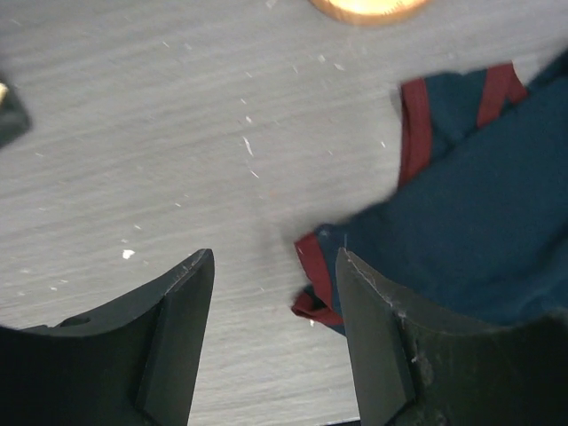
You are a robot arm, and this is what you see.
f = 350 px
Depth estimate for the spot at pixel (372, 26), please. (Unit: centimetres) Roughly 31.2 centimetres
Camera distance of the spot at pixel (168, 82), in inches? Roughly 12.8 inches
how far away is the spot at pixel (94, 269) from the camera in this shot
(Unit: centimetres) Roughly 33.1 centimetres
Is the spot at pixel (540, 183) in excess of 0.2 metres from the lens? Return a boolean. True
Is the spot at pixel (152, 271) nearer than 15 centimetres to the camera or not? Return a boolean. False
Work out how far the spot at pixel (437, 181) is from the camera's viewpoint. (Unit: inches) Roughly 11.3 inches
